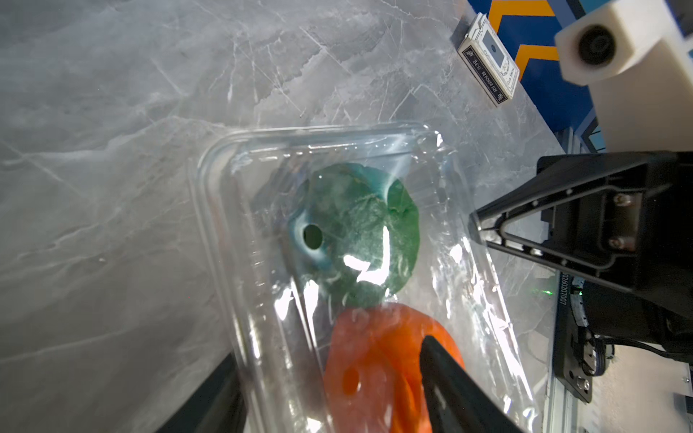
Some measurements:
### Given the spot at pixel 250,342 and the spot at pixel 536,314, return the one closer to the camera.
the spot at pixel 250,342

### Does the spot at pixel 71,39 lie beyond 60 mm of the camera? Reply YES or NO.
YES

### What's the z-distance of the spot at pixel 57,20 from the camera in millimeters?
112 mm

